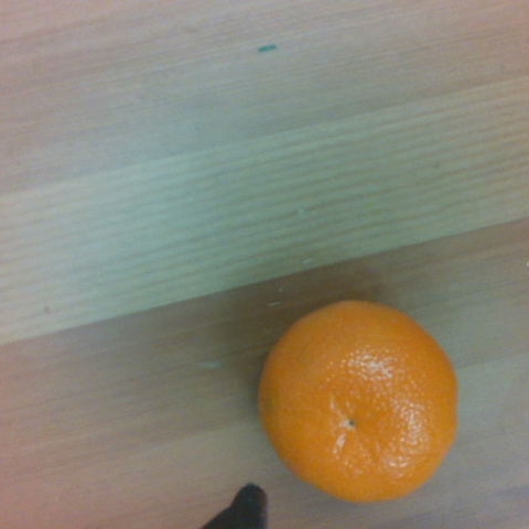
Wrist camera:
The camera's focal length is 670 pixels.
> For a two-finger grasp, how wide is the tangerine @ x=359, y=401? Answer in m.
About 0.049 m
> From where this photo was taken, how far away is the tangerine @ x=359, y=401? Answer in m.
About 0.156 m
